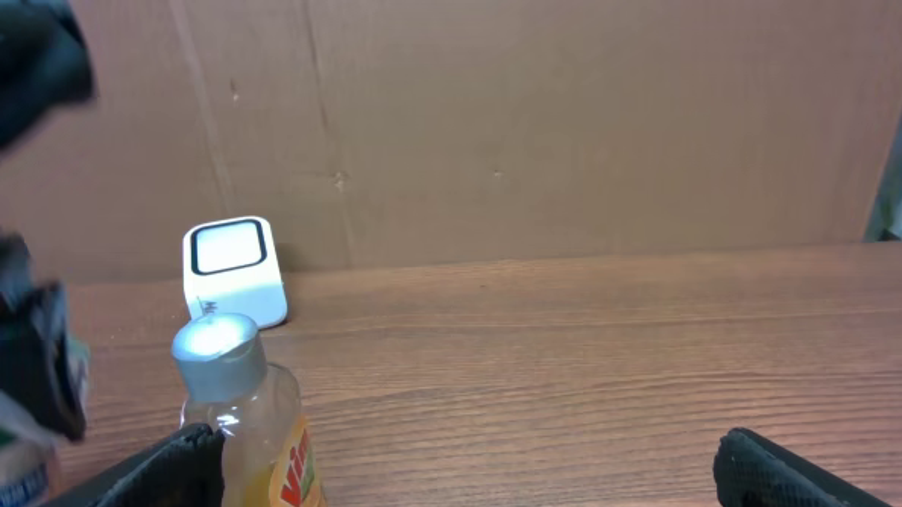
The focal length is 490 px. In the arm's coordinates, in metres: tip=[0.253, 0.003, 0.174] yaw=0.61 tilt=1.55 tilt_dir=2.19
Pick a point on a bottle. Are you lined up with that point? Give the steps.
Bottle: at (245, 392)
Where the gripper would land if lowered straight down: below the image
Offset right in the image ≈ -0.095 m
Offset up in the image ≈ 0.079 m
Image right, in the arm's axes = (cos(yaw), sin(yaw)) = (cos(0.61), sin(0.61)) = (0.820, 0.573)
Image up, in the arm's axes = (-sin(yaw), cos(yaw)) = (-0.573, 0.820)
Move = offset right × image right + offset up × image up = -0.095 × (0.820, 0.573) + 0.079 × (-0.573, 0.820) = (-0.123, 0.010) m
New position = tip + move = (0.253, 0.003) + (-0.123, 0.010) = (0.130, 0.013) m
Distance to move = √((-0.123)² + 0.010²) = 0.123 m
Lined up (within 0.02 m)? 0.123 ≥ 0.02, so no
